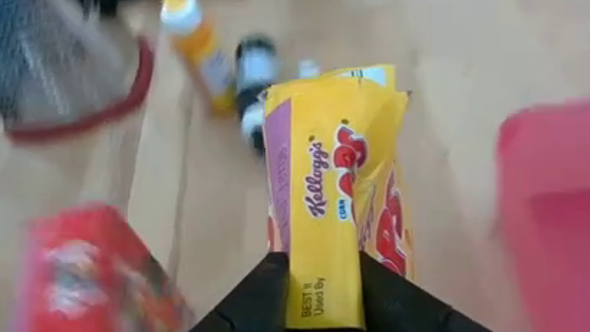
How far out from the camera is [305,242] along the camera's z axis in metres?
0.094

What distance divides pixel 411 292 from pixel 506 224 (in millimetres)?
223

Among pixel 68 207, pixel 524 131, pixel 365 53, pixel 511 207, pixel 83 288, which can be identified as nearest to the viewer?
pixel 83 288

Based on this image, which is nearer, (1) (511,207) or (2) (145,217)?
(1) (511,207)

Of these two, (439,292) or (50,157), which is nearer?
(439,292)

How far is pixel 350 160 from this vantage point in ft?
0.338

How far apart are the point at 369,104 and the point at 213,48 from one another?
0.854ft

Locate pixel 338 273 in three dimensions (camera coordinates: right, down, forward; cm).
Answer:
(0.8, 2.1, 8.9)

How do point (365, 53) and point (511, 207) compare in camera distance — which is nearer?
point (511, 207)

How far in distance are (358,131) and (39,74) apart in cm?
36.8

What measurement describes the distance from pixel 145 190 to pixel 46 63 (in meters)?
0.141

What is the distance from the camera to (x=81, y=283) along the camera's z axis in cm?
16.8

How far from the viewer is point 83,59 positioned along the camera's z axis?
0.389 metres

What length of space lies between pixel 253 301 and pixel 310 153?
0.038 meters

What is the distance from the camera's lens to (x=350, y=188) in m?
0.099

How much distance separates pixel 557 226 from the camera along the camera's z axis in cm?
27.2

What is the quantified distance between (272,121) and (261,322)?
56 millimetres

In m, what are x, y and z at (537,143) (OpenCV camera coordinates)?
(0.132, -0.012, 0.261)

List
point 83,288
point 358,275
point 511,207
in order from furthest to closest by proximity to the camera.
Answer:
point 511,207
point 83,288
point 358,275

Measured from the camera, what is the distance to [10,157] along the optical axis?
41.7 cm

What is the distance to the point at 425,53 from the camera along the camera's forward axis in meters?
0.382

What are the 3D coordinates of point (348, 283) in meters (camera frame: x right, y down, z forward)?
(0.010, 0.022, 0.088)

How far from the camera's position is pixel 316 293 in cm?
8.7
